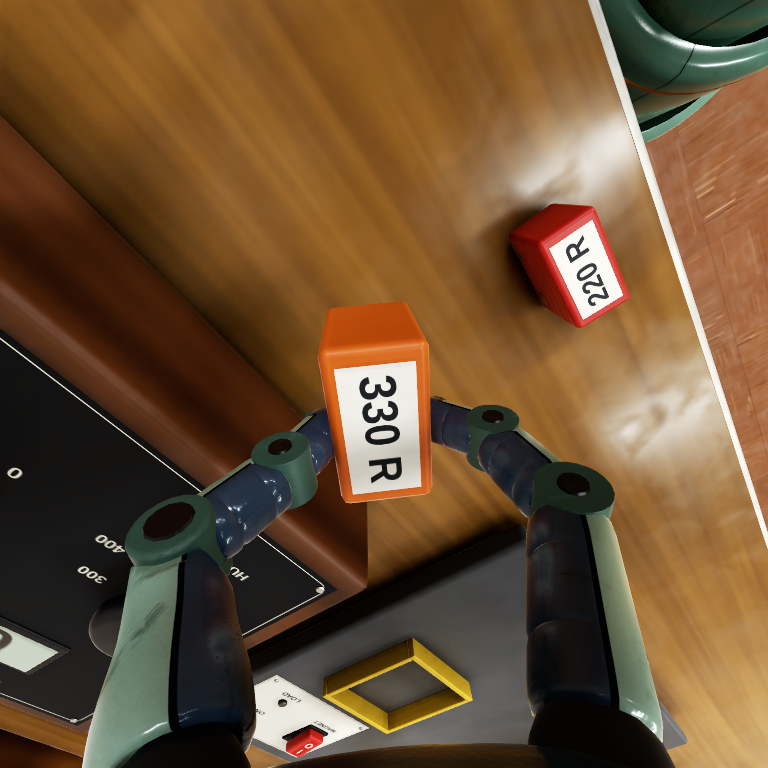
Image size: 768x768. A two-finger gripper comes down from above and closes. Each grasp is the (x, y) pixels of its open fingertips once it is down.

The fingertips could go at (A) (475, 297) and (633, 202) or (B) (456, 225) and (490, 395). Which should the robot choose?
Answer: A

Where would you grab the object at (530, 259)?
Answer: [[507, 292], [605, 227]]

